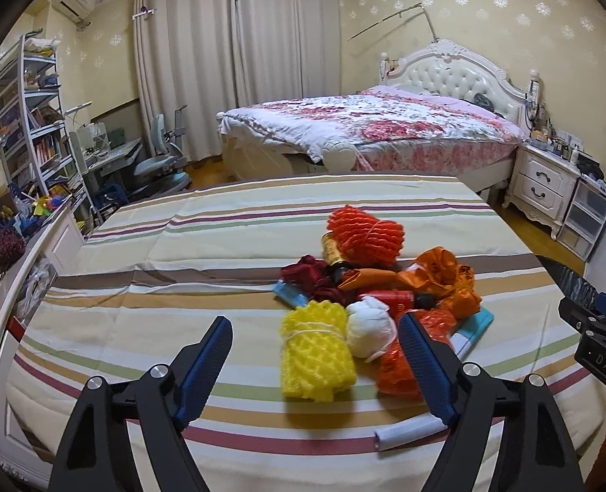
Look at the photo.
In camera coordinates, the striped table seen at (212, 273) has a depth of 27.1 cm.
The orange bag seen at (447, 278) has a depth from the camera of 19.7 cm.
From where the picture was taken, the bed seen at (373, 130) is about 75.8 cm away.
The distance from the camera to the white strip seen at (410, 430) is 11.7 cm.
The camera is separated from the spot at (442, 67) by 173.0 cm.
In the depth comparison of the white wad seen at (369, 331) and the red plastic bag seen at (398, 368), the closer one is the red plastic bag.
